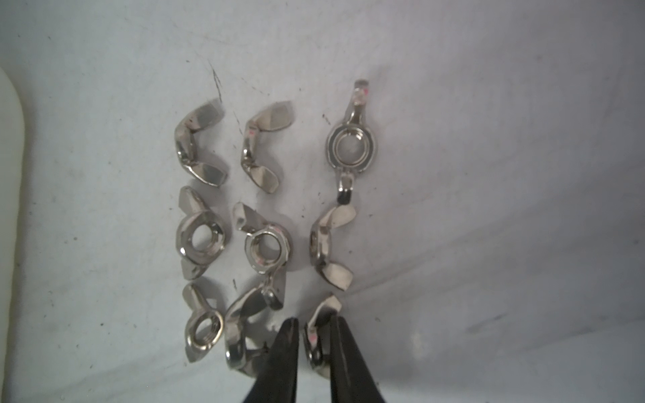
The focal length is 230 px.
what move, relative to the hand itself, reaches the small silver metal wing nut near <313, 343>
Reply in plain English.
The fingertips need to go 0.2 cm to the left, 0.1 cm down and 0.4 cm back.
